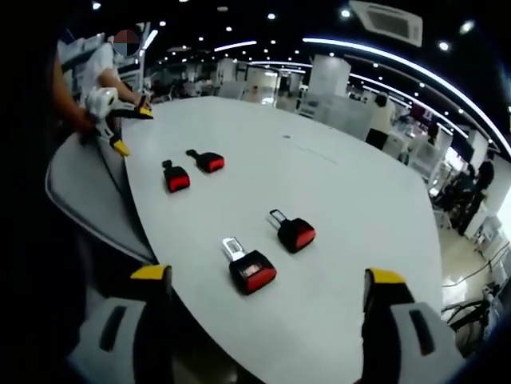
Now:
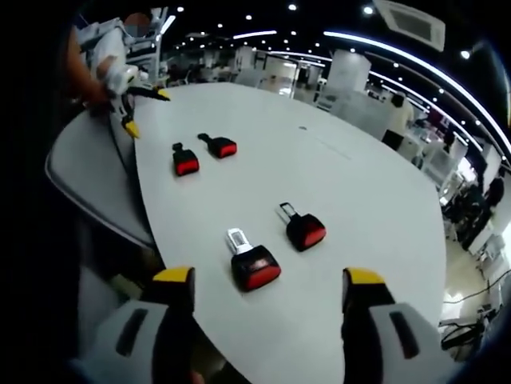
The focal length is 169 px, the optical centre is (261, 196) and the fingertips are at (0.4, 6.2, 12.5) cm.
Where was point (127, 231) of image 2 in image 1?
[126, 247]
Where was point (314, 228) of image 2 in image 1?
[304, 230]
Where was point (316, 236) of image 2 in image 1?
[307, 238]
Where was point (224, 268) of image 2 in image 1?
[223, 274]
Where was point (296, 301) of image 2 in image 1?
[294, 299]
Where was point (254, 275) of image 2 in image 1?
[252, 279]
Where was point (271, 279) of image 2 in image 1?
[268, 281]
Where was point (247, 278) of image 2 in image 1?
[245, 281]
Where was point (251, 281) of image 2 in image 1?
[250, 284]
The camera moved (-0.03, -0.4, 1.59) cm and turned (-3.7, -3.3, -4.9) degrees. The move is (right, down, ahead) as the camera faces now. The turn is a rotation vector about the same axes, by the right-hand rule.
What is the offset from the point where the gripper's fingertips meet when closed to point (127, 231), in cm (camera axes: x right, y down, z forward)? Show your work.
Same point in image 1: (126, 247)
Lens distortion: too large to triangulate
Depth by eye ≈ 16.9 cm
Right of the camera ≈ -17.7 cm
Down from the camera ≈ 4.6 cm
From the fingertips = (right, down, depth) − fingertips = (-17.7, 4.6, 16.9) − (0.4, 6.2, 12.5) = (-18.1, -1.6, 4.4) cm
Between the fingers? no
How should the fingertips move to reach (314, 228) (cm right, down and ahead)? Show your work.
Same point in image 1: (304, 230)
Lens distortion: small
Corrected for the turn = (304, 230) rotated by (3.7, 3.3, 4.9) degrees = (311, 223)
Disparity in y = 223 − 228 = -5 px, too small to triangulate
Depth by eye ≈ 23.2 cm
Right of the camera ≈ 7.6 cm
Down from the camera ≈ 4.5 cm
From the fingertips = (right, down, depth) − fingertips = (7.6, 4.5, 23.2) − (0.4, 6.2, 12.5) = (7.2, -1.7, 10.7) cm
Between the fingers? no
